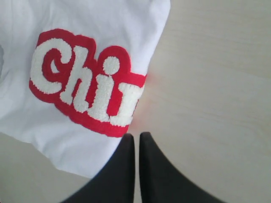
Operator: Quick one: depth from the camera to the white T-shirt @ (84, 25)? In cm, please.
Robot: 24.9
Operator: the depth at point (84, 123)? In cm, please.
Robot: 23.6
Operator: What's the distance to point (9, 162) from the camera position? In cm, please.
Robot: 38.4
